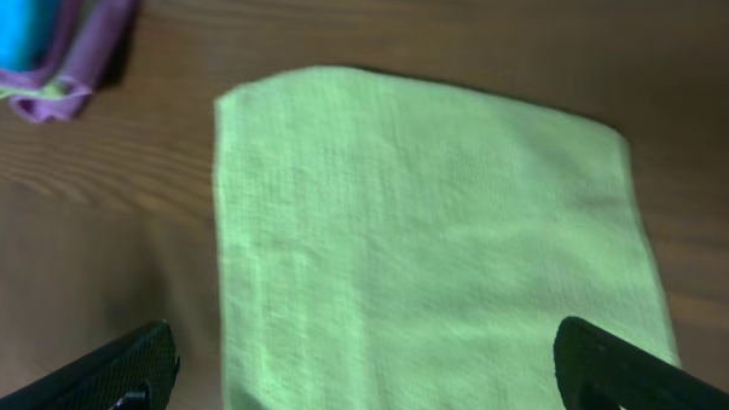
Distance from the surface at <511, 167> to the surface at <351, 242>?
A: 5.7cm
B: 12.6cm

B

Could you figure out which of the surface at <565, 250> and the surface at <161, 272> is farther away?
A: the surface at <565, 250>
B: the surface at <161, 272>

B

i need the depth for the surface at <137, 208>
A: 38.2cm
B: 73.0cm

A

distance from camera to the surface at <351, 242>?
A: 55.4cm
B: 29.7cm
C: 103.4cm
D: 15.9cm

B

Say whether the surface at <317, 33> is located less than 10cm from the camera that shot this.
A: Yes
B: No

B

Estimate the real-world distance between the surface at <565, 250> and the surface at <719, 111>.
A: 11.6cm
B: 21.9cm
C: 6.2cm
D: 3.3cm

A

